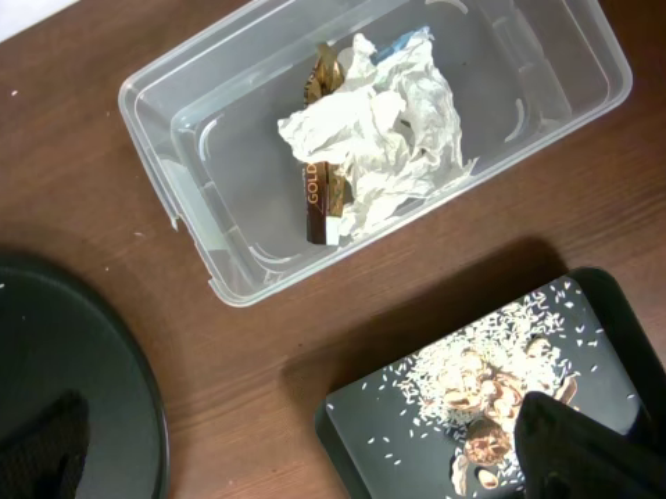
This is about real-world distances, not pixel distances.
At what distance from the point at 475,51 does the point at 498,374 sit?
0.943 feet

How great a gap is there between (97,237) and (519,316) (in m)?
0.39

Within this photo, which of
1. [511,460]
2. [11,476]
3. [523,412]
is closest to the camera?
[11,476]

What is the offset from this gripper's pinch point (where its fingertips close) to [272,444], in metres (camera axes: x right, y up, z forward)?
(-0.049, -0.144, 0.315)

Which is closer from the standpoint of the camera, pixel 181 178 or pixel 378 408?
pixel 181 178

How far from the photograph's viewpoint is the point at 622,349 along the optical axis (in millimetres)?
403

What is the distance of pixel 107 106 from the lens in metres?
0.42

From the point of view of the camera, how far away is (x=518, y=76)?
16.13 inches

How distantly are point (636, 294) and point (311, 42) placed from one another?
0.36 meters

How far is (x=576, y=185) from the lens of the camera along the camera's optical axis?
411 millimetres

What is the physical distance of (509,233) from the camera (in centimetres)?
41.1

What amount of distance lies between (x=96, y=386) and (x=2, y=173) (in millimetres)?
227

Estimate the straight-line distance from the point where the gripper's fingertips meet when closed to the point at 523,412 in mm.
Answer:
47

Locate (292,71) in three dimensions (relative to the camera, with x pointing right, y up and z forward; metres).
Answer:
(-0.038, 0.163, 0.409)

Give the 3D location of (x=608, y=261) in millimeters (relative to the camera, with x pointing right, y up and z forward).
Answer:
(240, -10, 410)

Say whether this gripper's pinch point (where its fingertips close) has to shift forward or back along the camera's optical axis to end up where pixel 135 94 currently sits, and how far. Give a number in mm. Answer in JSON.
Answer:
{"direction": "forward", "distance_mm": 217}

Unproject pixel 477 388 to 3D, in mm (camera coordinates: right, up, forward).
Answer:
(126, -122, 403)

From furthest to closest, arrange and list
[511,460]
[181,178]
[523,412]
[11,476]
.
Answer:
[511,460]
[181,178]
[523,412]
[11,476]

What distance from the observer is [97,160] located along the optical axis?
415 mm

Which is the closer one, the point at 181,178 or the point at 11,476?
the point at 11,476

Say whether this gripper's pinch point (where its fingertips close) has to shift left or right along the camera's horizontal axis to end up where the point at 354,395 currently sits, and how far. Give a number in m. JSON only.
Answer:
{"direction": "right", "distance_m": 0.026}

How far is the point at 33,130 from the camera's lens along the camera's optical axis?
41.6 cm

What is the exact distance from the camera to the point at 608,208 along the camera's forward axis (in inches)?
16.17

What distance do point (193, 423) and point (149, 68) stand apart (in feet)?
1.01

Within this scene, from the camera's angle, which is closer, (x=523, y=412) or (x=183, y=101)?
(x=523, y=412)

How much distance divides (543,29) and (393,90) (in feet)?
0.45

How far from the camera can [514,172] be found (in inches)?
16.21
